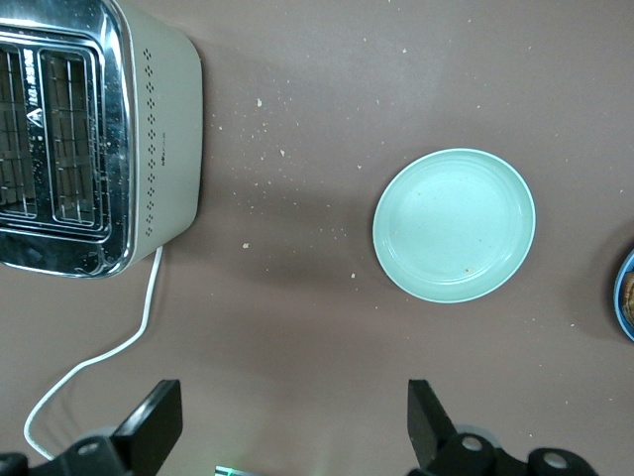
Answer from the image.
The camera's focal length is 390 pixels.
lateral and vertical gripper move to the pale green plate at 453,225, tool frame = Right 18.0 cm, up 5.4 cm.
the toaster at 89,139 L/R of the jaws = Left.
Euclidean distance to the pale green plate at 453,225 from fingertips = 38.4 cm.
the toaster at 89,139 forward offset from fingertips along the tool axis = 16.0 cm.
